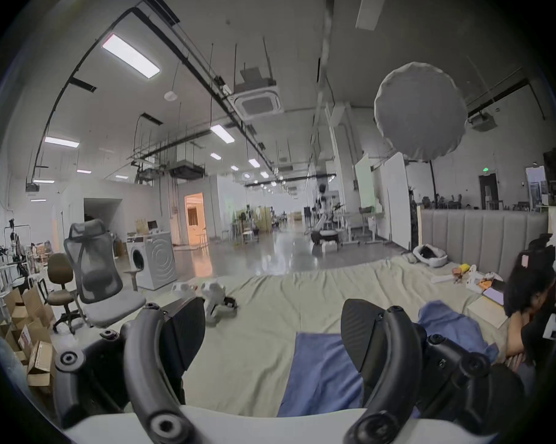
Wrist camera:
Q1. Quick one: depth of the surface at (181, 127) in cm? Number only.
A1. 575

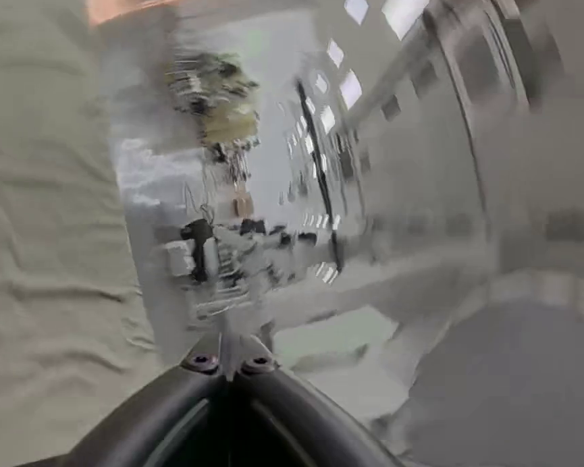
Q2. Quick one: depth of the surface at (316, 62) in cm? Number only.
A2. 753

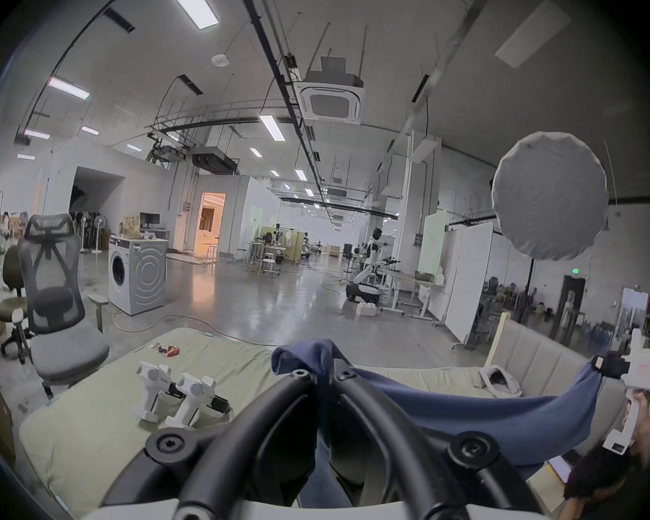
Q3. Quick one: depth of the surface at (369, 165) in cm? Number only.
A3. 780

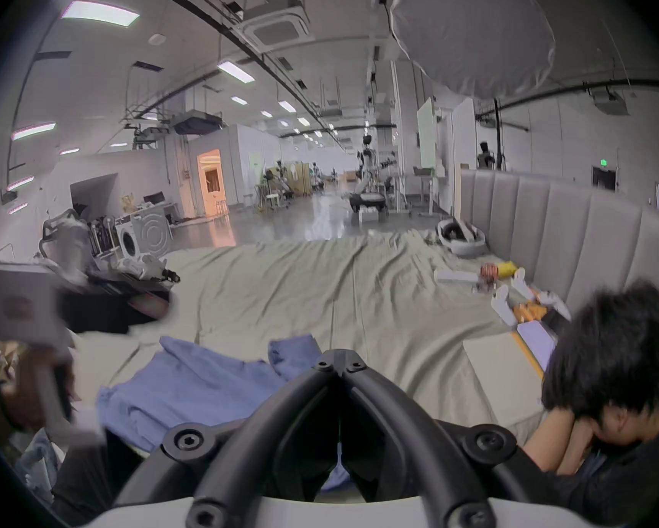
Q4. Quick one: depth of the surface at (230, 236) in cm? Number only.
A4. 394

